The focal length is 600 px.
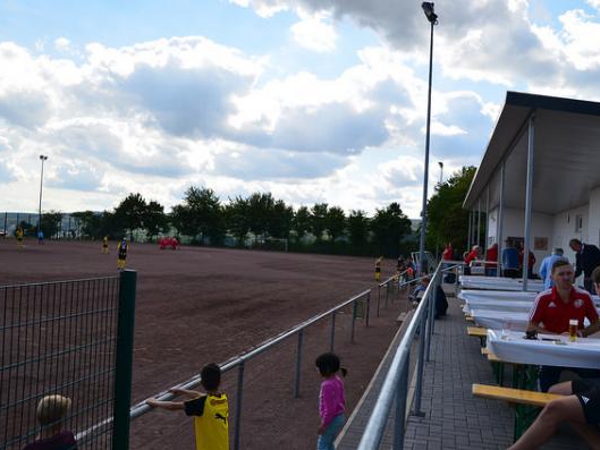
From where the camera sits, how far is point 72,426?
5.71 metres

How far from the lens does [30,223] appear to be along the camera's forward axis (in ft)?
255

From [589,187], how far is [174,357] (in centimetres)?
1338

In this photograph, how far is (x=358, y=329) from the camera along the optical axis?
14849mm

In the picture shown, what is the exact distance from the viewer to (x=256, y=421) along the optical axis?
700cm

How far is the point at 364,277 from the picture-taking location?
34.8 m

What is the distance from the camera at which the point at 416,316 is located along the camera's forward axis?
3.80m

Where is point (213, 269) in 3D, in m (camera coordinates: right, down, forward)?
(-4.70, 2.42, 32.82)

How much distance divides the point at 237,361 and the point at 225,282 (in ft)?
63.5

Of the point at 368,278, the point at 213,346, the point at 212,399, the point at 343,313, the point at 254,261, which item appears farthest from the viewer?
the point at 254,261

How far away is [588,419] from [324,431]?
227 cm

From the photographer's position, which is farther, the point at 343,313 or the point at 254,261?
the point at 254,261

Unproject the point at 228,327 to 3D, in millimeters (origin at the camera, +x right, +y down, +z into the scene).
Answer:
(-1593, 2278, 13409)

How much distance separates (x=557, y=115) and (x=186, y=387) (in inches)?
253

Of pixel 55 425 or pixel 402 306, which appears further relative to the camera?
pixel 402 306

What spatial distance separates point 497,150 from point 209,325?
7.28 m

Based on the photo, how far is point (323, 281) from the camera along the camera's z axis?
28905mm

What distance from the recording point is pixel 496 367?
22.9 ft

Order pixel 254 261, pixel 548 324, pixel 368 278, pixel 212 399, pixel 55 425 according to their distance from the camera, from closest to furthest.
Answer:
pixel 55 425 < pixel 212 399 < pixel 548 324 < pixel 368 278 < pixel 254 261

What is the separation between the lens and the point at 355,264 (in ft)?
173

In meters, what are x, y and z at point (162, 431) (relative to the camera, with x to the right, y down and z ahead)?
(-1.48, 2.22, 6.49)

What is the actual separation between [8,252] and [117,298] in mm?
38605

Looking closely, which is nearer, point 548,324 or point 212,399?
point 212,399
